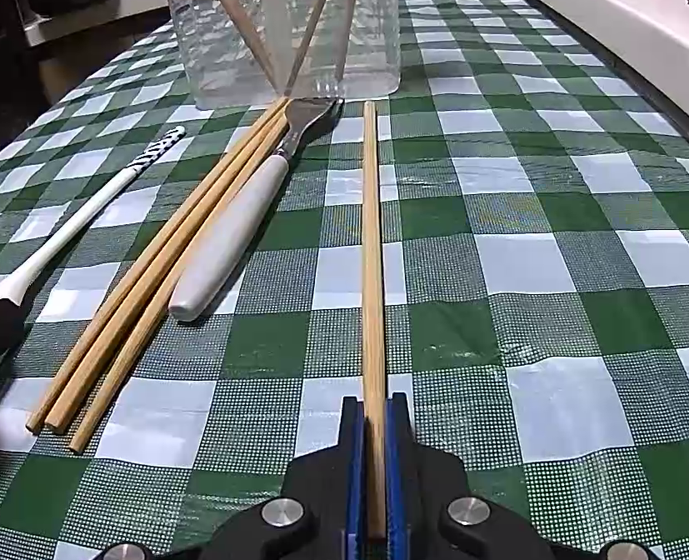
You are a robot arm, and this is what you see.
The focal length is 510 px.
**Question:** What's the range from the camera to the single chopstick seen at (x=371, y=245)?
**Answer:** About 184 mm.

**Question:** From where the camera is, is the surface at (x=560, y=425) the more distant one compared to the surface at (x=92, y=182)?
**Answer:** no

**Question:** I want to know how far the surface at (x=346, y=242) is from the camera.
**Answer:** About 191 mm.

**Question:** Checking: how far is the surface at (x=163, y=348) from my camera right now?
**Answer:** 160 mm or so.

**Question:** Depth to the surface at (x=429, y=454), please.
**Answer:** It's 97 mm away.

**Question:** Guess how far the surface at (x=143, y=266) is from the lens.
**Answer:** The surface at (x=143, y=266) sits about 187 mm away.

**Question:** Is the gap between the camera and the surface at (x=421, y=208) smaller than 110 mm?
**Answer:** no

